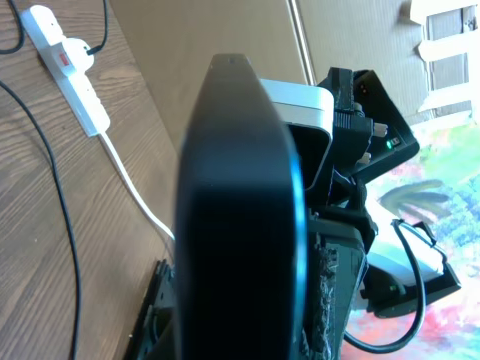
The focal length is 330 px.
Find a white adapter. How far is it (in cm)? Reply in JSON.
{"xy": [67, 60], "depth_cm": 47.8}
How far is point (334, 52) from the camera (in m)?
0.872
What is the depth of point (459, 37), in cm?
84.7
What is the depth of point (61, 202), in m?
0.445
